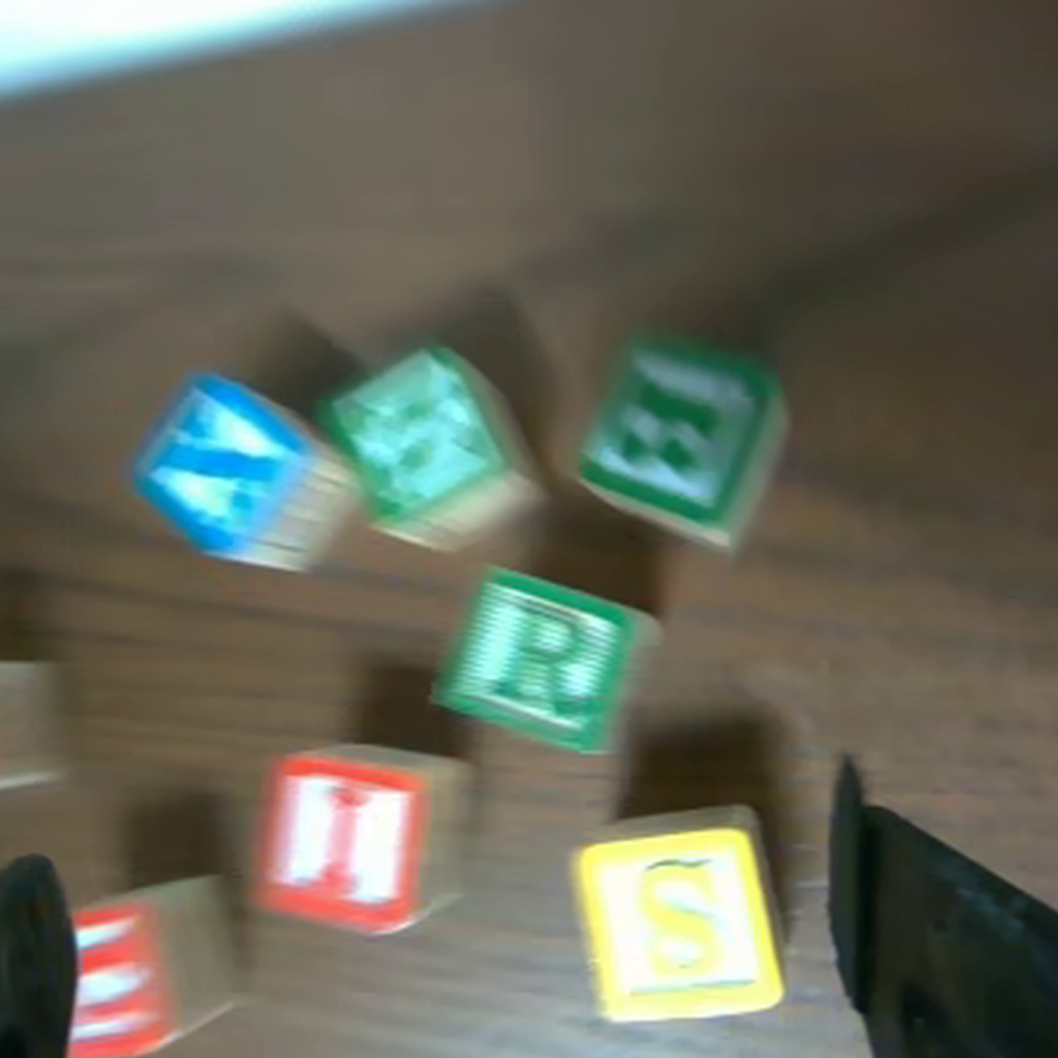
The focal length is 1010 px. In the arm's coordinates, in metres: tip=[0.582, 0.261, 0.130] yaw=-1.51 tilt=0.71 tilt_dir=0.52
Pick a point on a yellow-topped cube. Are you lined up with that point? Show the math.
Yellow-topped cube: pixel (668, 870)
Going straight down, the gripper lands at: (608, 840)
Error right in the image ≈ 0.011 m
Error up in the image ≈ -0.005 m
Image right, in the arm's axes = (cos(yaw), sin(yaw)) = (cos(-1.51), sin(-1.51)) = (0.061, -0.998)
Image up, in the arm's axes = (-sin(yaw), cos(yaw)) = (0.998, 0.061)
Move = error right · image right + error up · image up = 0.011 · (0.061, -0.998) + (-0.005) · (0.998, 0.061) = (-0.004, -0.011) m
Target = tip + move = (0.582, 0.261) + (-0.004, -0.011) = (0.578, 0.250) m
Distance to move = √((-0.004)² + (-0.011)²) = 0.012 m
Lined up (within 0.02 m)? 0.012 < 0.02, so yes
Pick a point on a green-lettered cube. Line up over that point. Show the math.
Green-lettered cube: pixel (538, 668)
Going straight down, the gripper lands at: (608, 840)
Error right in the image ≈ -0.012 m
Error up in the image ≈ 0.031 m
Image right, in the arm's axes = (cos(yaw), sin(yaw)) = (cos(-1.51), sin(-1.51)) = (0.061, -0.998)
Image up, in the arm's axes = (-sin(yaw), cos(yaw)) = (0.998, 0.061)
Move = error right · image right + error up · image up = -0.012 · (0.061, -0.998) + 0.031 · (0.998, 0.061) = (0.030, 0.014) m
Target = tip + move = (0.582, 0.261) + (0.030, 0.014) = (0.612, 0.275) m
Distance to move = √(0.030² + 0.014²) = 0.033 m
Lined up to begin with (within 0.02 m)? 0.033 ≥ 0.02, so no
